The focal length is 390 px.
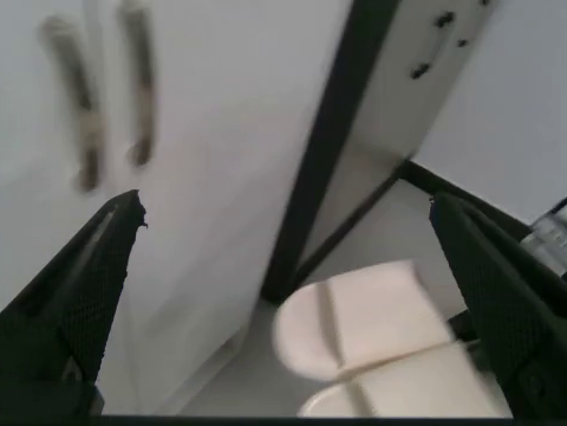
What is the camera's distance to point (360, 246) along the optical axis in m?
1.17

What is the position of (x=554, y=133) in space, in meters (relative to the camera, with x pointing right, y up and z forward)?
(0.789, 0.233, 1.179)

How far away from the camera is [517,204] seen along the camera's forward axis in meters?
1.33

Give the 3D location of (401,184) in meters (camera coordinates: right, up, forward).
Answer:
(0.421, 0.106, 1.434)

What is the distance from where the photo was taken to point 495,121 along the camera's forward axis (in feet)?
4.08

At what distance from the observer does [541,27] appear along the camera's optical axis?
107.5cm

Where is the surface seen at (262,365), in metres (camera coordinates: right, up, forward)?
(-0.047, -0.327, 0.827)

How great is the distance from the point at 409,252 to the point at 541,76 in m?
0.61

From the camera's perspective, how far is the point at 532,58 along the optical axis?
1119 millimetres

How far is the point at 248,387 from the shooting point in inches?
30.77

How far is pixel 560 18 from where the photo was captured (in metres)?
1.05

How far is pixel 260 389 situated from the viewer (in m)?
0.79

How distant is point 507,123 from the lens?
1.23m

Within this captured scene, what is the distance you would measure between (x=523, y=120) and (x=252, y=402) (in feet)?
3.64
